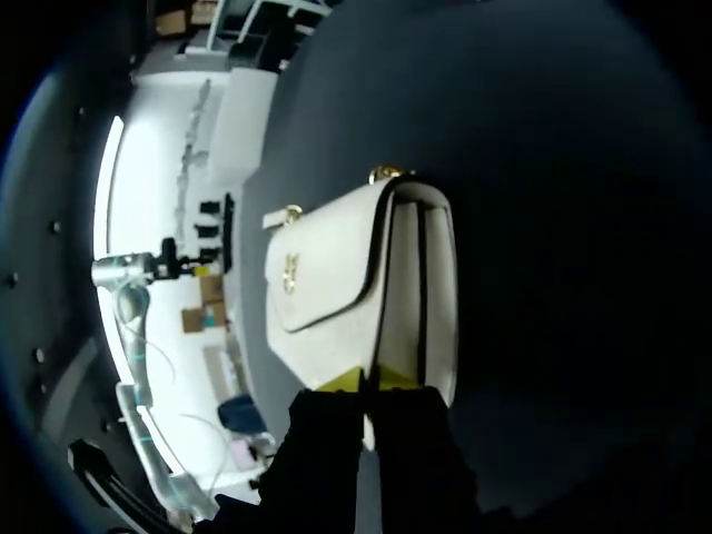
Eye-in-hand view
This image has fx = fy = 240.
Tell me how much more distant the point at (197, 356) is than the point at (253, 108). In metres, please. 1.758 m.
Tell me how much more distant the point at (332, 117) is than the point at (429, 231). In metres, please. 0.096 m.
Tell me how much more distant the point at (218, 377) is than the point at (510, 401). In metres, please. 2.323 m.
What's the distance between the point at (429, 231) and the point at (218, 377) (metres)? 3.295 m.
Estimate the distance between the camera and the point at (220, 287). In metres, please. 2.365 m.
